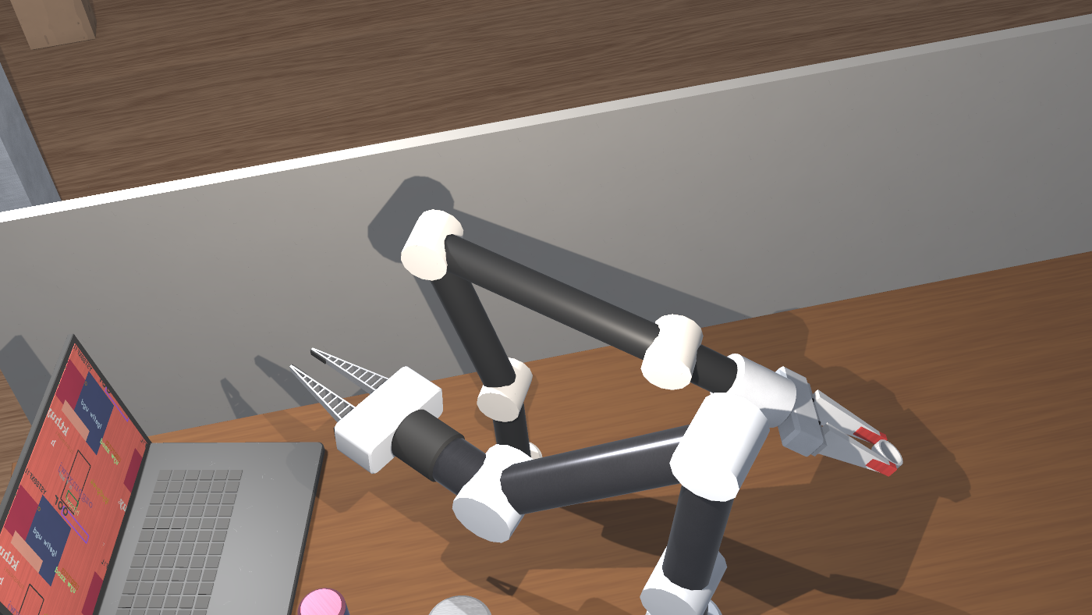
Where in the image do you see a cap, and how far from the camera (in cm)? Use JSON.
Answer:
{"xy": [888, 452], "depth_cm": 154.2}

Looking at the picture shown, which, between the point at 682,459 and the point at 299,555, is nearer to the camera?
the point at 682,459

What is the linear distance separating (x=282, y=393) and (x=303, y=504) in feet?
1.110

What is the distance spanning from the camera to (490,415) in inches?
64.42

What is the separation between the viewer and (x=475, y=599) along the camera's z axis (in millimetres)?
1513

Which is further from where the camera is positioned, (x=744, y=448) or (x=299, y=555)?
(x=299, y=555)

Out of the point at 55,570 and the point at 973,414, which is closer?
the point at 55,570

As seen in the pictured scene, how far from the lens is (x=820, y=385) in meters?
1.828

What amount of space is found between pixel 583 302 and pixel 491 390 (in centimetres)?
23.8

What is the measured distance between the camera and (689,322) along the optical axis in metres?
1.399

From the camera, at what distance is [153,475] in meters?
1.792

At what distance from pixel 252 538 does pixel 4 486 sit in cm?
112.8

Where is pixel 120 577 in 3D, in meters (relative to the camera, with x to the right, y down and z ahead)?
(-0.524, 0.332, 1.686)

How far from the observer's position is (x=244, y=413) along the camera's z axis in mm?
2060

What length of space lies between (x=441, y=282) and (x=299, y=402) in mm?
645

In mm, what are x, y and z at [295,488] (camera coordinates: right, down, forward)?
(-323, 232, 1761)

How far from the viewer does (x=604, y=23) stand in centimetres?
352.0

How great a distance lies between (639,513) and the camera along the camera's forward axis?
1708mm
